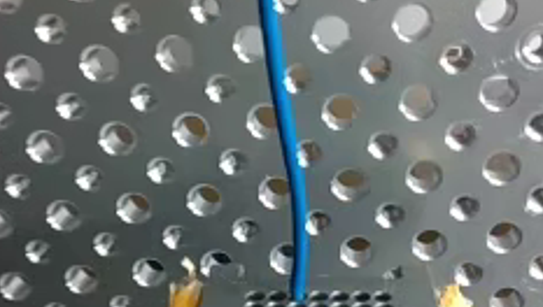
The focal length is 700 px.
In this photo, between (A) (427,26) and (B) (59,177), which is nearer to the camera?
(A) (427,26)

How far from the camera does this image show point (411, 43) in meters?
0.175

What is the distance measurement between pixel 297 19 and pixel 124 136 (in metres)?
0.056

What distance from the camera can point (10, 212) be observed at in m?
0.200

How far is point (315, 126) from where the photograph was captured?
0.184 meters

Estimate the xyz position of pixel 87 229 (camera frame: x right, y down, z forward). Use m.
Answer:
(-0.052, 0.021, 0.199)

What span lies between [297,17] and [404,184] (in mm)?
52

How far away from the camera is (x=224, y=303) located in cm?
12.0

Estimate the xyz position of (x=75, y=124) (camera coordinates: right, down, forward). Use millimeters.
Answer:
(-52, -8, 191)

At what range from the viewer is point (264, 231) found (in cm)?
19.4

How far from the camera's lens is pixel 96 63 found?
0.186 metres

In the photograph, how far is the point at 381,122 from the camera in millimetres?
182

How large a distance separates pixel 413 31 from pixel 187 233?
82 millimetres

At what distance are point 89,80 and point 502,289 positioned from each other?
4.96 inches

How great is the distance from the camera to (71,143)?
193 millimetres

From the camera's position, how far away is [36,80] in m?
0.189

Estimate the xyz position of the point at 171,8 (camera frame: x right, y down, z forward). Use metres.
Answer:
(-0.025, -0.036, 0.180)

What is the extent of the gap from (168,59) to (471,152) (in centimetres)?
8.2

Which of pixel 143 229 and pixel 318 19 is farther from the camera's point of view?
pixel 143 229
